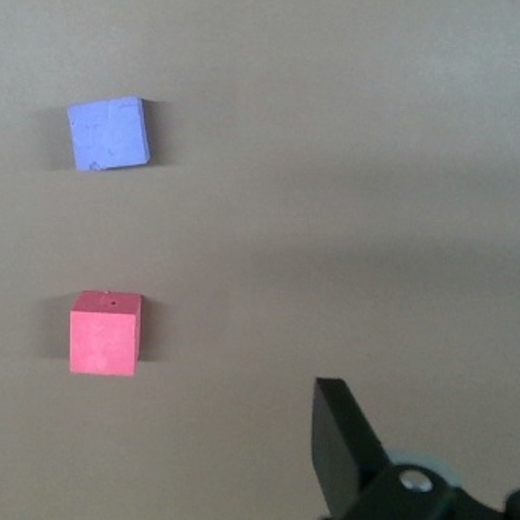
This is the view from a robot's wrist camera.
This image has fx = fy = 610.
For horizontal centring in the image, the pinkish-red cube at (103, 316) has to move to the right.
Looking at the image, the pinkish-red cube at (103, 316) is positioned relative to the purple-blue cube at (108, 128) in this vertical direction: down.
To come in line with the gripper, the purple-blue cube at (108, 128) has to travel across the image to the right.
